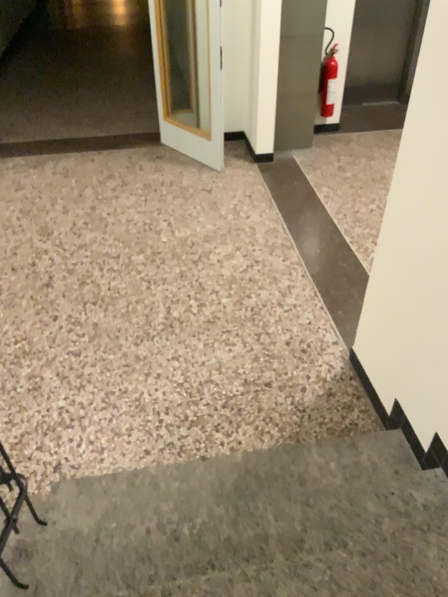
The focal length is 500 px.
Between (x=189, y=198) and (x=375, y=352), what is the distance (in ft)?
7.97

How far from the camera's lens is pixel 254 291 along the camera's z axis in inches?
133

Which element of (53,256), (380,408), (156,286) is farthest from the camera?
(53,256)

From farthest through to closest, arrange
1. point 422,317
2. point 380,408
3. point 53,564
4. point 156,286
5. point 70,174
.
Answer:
1. point 70,174
2. point 156,286
3. point 380,408
4. point 422,317
5. point 53,564

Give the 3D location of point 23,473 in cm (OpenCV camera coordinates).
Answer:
(-94, 85, 236)

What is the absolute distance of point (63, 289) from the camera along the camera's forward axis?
3.42 m

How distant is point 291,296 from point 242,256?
562mm

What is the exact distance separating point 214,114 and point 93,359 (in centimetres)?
287

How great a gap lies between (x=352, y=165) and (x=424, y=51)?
10.4ft

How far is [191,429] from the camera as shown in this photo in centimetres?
254

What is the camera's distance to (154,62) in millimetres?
4840

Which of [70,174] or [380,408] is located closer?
[380,408]

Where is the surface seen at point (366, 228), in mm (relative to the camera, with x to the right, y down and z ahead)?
(1138, -505, 3977)

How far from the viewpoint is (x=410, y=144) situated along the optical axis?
6.37 feet

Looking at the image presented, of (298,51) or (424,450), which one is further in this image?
(298,51)

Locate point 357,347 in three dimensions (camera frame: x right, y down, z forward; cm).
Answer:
(75, 31, 279)

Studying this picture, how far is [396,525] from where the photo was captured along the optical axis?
1771mm

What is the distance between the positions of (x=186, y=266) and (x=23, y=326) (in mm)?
1175

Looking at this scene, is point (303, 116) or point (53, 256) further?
point (303, 116)

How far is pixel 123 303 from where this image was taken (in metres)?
3.31

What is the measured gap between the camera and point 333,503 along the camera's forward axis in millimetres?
1902

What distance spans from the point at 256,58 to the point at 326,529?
3858 mm

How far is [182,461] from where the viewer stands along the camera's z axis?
2.33 meters
